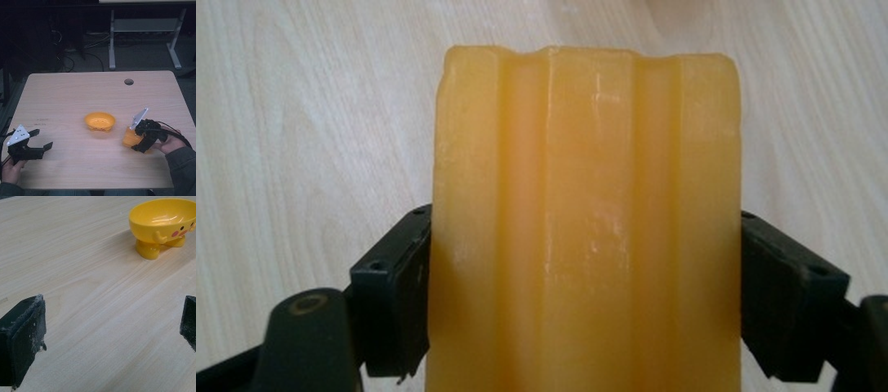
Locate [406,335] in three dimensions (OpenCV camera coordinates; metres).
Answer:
(-0.026, 0.027, 0.068)

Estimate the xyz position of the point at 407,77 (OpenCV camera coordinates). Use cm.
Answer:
(-5.8, -5.1, 15.3)

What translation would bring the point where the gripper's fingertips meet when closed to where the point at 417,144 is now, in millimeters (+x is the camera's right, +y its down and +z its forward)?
(-61, -28, 37)

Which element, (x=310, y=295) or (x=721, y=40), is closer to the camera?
(x=310, y=295)

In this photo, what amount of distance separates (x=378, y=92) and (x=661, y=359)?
146mm

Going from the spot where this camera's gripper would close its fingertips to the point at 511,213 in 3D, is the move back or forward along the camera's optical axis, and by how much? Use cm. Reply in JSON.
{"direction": "back", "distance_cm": 3.7}

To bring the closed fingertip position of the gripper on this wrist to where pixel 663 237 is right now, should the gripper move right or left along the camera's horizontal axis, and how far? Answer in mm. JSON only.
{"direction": "right", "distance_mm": 17}

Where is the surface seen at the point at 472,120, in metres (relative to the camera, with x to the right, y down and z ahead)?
(-0.015, -0.016, 0.076)

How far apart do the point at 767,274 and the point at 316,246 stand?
0.155 metres

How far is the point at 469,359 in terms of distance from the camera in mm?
75

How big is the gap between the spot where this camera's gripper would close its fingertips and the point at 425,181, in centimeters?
6.9

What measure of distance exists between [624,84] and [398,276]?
0.058 meters

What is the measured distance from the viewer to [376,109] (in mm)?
151

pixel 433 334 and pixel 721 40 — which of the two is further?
pixel 721 40

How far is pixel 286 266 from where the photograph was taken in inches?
5.60

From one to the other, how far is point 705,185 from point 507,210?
42mm

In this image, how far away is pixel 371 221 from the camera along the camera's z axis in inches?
5.72

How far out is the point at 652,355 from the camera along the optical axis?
74 mm

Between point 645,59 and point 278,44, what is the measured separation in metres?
0.159

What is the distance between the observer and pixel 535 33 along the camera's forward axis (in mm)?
157

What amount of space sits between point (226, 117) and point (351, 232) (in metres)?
0.073

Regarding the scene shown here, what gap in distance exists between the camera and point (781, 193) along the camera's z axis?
0.502 ft

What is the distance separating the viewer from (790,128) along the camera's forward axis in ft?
0.514

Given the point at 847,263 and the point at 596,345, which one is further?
the point at 847,263

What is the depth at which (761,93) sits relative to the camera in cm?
15.8
